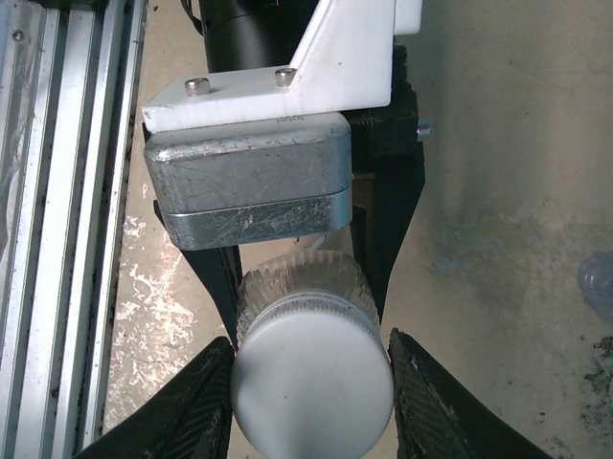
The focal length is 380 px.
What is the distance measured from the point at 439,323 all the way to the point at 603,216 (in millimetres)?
154

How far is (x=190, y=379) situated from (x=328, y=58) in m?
0.071

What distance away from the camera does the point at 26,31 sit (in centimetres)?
30.8

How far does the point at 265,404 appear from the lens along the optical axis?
0.091 m

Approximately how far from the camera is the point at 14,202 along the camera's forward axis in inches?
11.85

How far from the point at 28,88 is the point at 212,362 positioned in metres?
0.343

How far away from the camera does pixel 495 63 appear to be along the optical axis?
0.298 meters

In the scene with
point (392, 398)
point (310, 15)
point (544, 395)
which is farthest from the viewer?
point (544, 395)

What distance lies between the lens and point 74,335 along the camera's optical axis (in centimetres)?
29.5

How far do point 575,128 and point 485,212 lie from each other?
9.9cm

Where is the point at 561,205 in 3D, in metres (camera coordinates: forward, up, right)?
(0.291, 0.017, 0.200)

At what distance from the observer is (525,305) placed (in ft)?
0.943

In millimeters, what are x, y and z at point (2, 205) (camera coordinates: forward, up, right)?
(301, 18, -247)

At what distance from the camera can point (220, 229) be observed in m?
0.085

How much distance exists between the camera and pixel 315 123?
2.99 inches

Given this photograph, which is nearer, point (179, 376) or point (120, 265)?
point (179, 376)

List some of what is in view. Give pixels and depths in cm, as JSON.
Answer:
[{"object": "white cap", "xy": [311, 421], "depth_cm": 9.1}]

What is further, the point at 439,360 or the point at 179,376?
the point at 439,360
